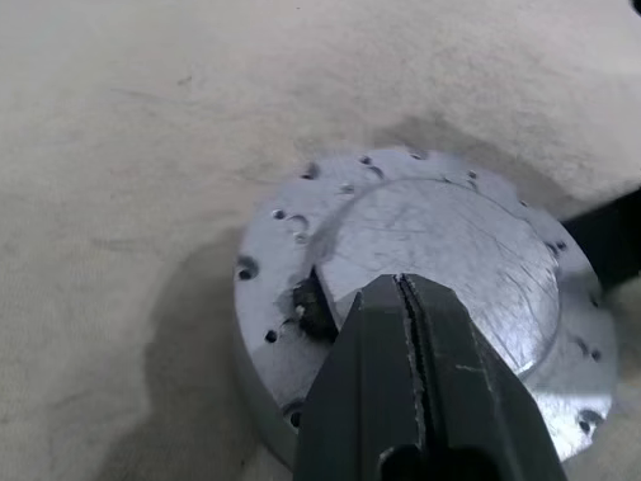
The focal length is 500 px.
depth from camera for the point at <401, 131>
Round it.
It's 20 centimetres away.
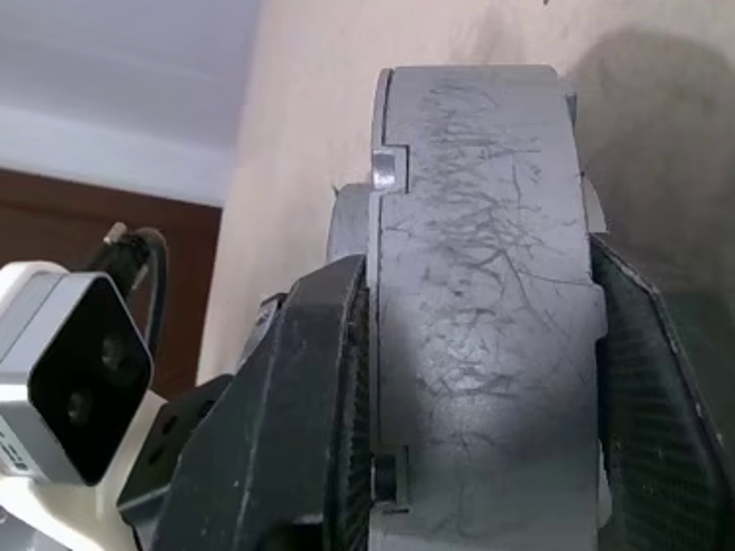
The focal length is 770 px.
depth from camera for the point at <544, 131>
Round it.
It's 10 centimetres away.
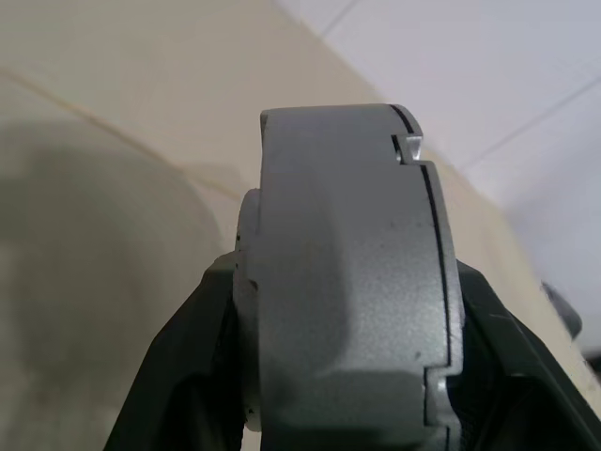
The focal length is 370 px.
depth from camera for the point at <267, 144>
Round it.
It's 7 centimetres away.
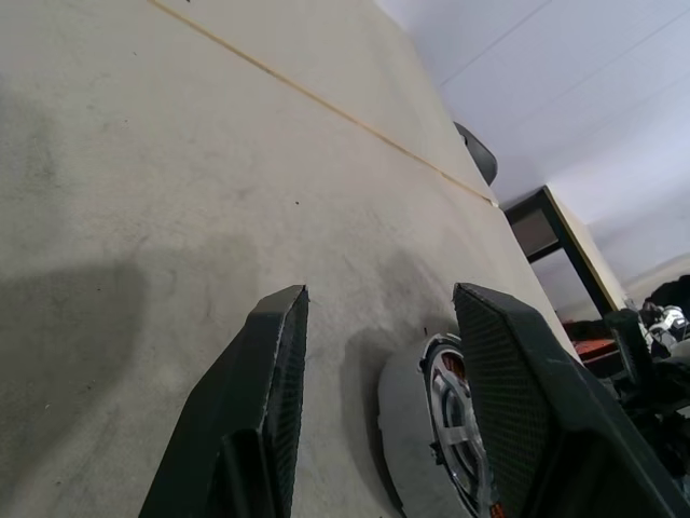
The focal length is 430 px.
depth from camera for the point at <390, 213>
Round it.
It's 30 centimetres away.
